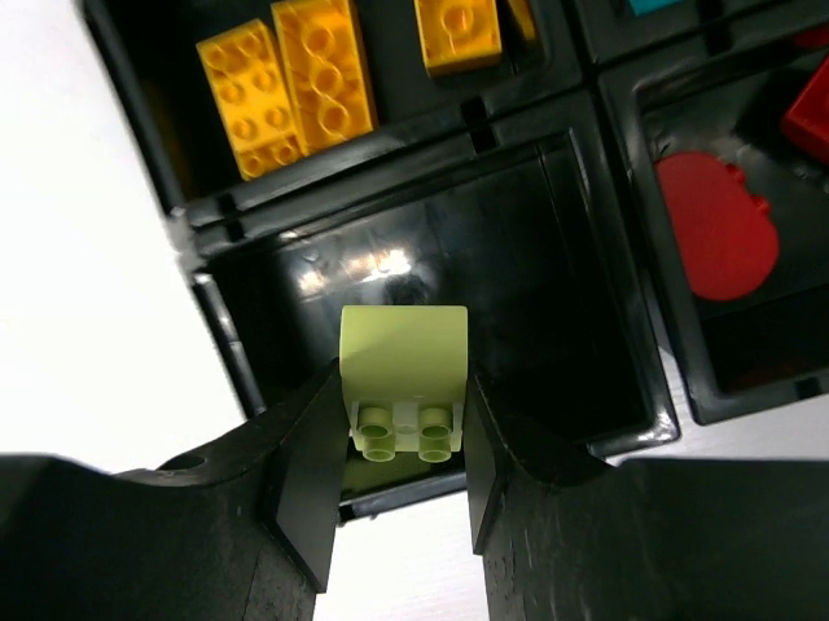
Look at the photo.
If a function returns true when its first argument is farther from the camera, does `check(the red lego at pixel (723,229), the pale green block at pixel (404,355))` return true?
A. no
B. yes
B.
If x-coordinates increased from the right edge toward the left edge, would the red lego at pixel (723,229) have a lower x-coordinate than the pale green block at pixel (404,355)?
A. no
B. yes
B.
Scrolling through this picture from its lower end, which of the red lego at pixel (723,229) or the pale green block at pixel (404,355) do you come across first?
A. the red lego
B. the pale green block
B.
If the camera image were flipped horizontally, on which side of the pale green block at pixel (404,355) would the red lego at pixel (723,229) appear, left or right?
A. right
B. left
B.
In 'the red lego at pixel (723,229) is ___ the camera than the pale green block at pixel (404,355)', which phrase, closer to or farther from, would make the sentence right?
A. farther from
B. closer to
A.
